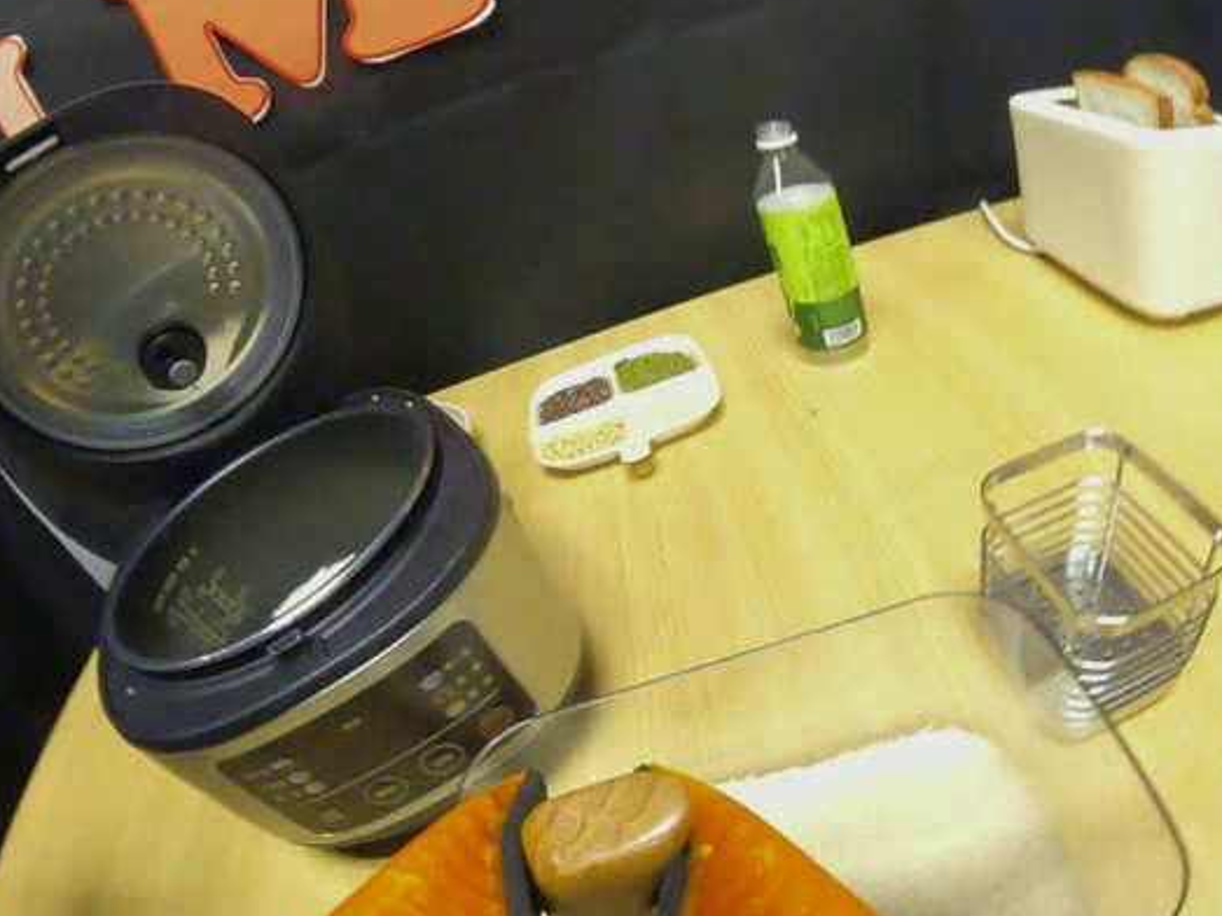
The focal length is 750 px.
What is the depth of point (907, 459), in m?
0.444
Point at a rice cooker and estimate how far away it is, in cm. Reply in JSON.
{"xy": [330, 653], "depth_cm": 25.0}
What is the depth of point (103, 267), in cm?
34.7
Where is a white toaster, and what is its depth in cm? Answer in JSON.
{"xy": [1141, 202], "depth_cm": 38.6}
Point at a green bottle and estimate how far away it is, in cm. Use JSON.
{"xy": [809, 267], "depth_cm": 53.6}
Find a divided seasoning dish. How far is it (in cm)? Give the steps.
Position in the image: (625, 400)
Opposite edges: (531, 447), (713, 372)
Span in pixels = sqrt((713 - 531)^2 + (447 - 372)^2) = 197 px
True span: about 16.5 cm
Distance = focal length * true span / span in pixels = 750 * 16.5 / 197 = 62.8 cm
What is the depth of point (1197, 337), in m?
0.404
